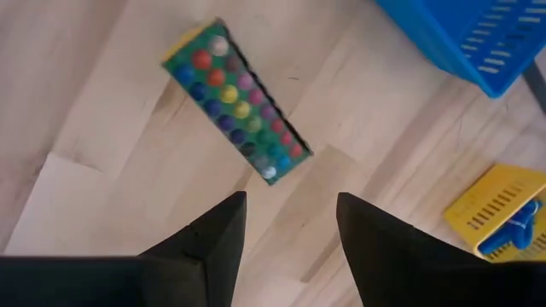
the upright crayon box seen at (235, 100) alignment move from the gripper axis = Left 25 mm; up 37 mm
